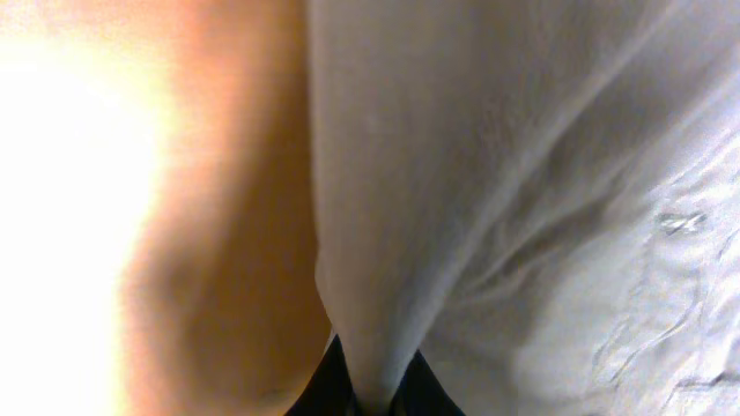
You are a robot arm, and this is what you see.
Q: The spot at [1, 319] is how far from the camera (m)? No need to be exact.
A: 0.08 m
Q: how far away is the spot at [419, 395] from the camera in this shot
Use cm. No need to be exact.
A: 6 cm
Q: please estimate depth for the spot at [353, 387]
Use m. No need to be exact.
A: 0.07 m
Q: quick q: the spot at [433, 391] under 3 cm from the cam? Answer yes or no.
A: No
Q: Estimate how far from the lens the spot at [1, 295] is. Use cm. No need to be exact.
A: 8 cm
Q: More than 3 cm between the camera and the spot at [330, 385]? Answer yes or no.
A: Yes
